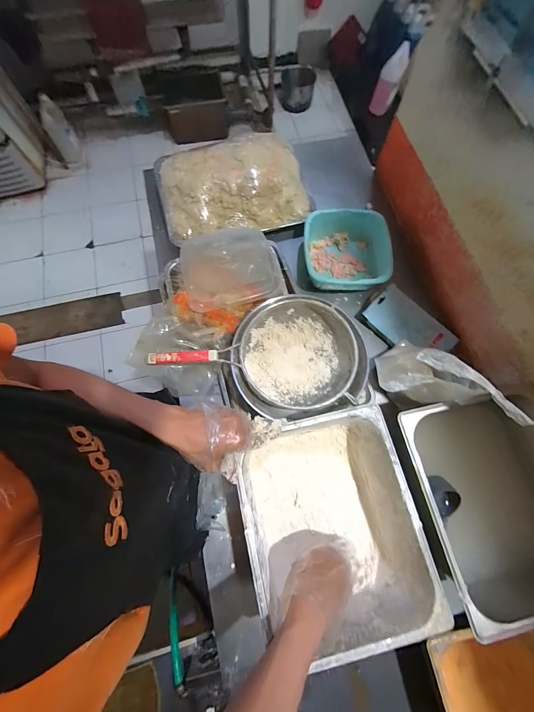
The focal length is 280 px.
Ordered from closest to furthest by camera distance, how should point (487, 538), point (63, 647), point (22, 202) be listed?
point (63, 647), point (487, 538), point (22, 202)

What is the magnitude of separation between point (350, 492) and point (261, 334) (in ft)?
1.258

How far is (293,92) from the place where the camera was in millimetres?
2094

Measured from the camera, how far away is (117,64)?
1720 millimetres

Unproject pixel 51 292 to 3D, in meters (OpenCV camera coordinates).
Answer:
(-1.433, -0.423, 1.835)

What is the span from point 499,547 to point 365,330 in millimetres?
492

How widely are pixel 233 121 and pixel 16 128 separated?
4.682 feet

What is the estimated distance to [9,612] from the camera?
159mm

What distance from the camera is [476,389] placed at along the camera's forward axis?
412mm

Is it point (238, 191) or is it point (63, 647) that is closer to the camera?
point (63, 647)

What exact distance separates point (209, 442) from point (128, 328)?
1470mm

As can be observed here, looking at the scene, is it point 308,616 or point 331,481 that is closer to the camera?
point 308,616

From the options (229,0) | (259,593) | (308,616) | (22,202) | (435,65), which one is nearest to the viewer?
(308,616)

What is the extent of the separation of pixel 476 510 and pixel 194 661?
70.4cm

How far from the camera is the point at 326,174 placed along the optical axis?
0.877 metres

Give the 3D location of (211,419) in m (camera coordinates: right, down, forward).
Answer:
(-0.081, 0.093, 0.405)

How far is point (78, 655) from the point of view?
0.624ft

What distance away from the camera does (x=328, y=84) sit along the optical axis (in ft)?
6.691

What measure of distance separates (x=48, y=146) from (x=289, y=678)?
109.90 inches

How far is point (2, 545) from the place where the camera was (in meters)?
0.167

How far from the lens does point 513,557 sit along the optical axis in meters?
0.495

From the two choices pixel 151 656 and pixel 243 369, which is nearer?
pixel 243 369

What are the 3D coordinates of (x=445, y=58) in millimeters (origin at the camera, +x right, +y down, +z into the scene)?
(361, -601, 557)
